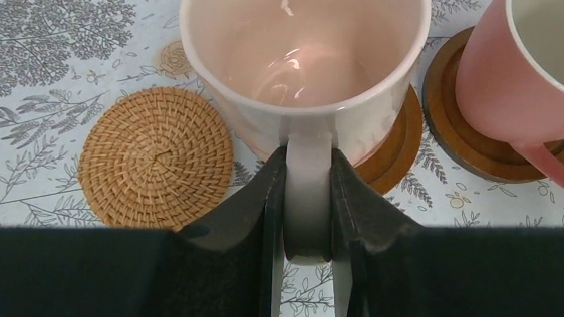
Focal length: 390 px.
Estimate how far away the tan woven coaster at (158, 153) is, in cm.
25.6
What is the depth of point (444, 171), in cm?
25.0
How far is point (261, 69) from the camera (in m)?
0.20
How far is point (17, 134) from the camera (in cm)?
26.1
